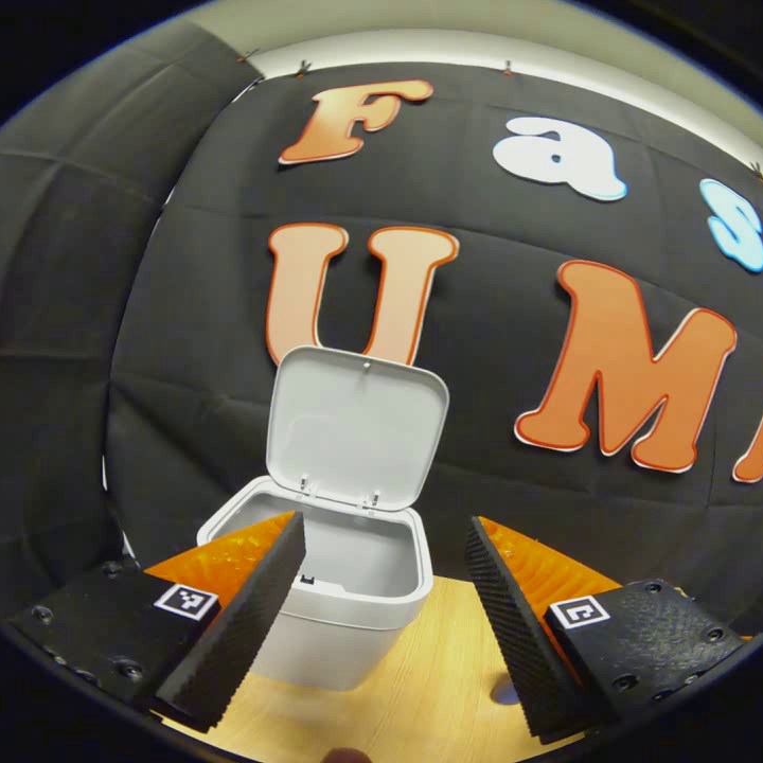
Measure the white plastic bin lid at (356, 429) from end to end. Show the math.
Actual size ≈ 20.7 cm
Endpoints: (271, 410), (435, 448)
Size in the image = √((435 − 271)² + (448 − 410)²) = 168 px
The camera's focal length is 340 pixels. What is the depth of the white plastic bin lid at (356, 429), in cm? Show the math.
Distance = focal length × actual size / size in the image = 340 × 20.7 / 168 = 41.9 cm
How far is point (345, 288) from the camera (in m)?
0.53
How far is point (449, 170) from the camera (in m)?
0.47
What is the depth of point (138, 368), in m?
0.57
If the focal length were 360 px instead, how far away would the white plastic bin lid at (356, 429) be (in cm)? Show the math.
Distance = focal length × actual size / size in the image = 360 × 20.7 / 168 = 44.4 cm
